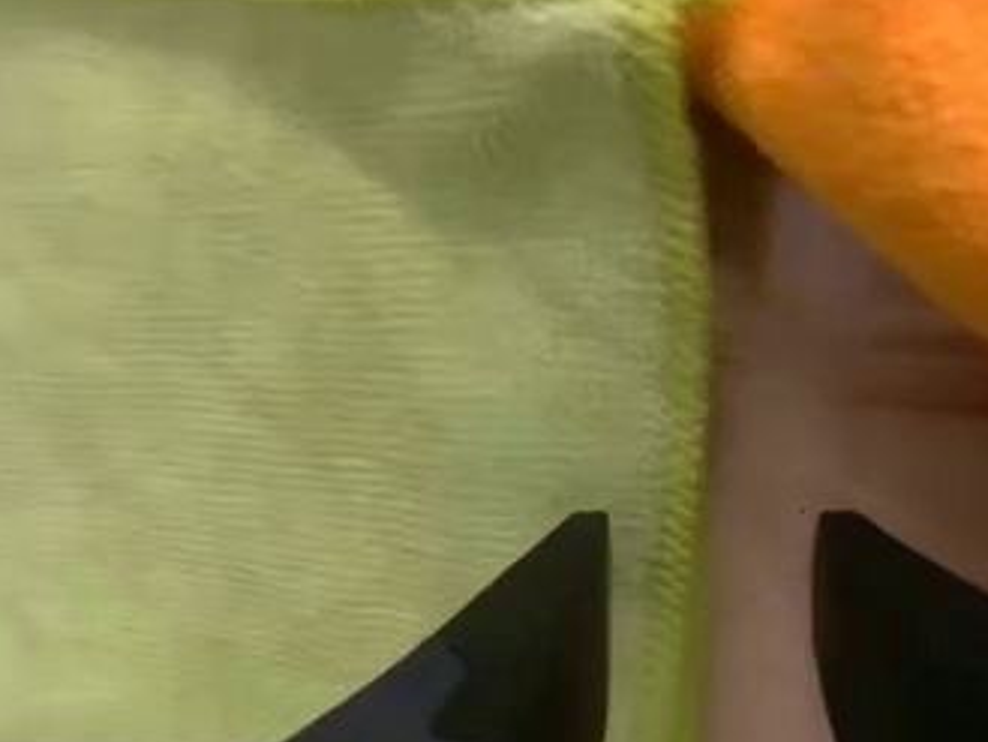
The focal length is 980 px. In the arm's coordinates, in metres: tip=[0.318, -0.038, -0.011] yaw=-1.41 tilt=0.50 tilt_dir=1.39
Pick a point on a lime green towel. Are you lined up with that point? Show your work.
Lime green towel: pixel (181, 259)
Going straight down, the gripper lands at: (726, 550)
Offset right in the picture ≈ -0.076 m
Offset up in the picture ≈ 0.030 m
Picture right, in the arm's axes = (cos(yaw), sin(yaw)) = (cos(-1.41), sin(-1.41)) = (0.160, -0.987)
Picture up, in the arm's axes = (-sin(yaw), cos(yaw)) = (0.987, 0.160)
Move = offset right * picture right + offset up * picture up = -0.076 * (0.160, -0.987) + 0.030 * (0.987, 0.160) = (0.017, 0.080) m
New position = tip + move = (0.318, -0.038) + (0.017, 0.080) = (0.335, 0.042) m
Length of the move = sqrt(0.017^2 + 0.080^2) = 0.082 m
Lined up (within 0.02 m)? 0.082 >= 0.02, so no
